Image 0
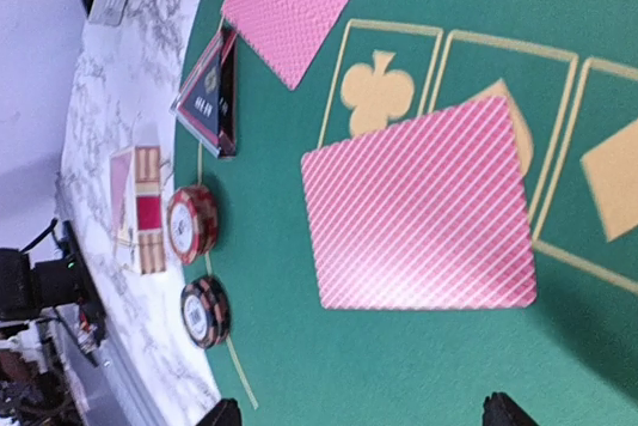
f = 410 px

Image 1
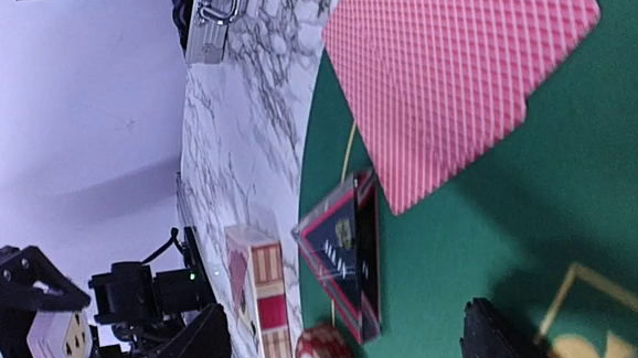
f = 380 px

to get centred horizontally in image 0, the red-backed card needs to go left.
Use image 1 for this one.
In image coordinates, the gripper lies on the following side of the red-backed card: left.
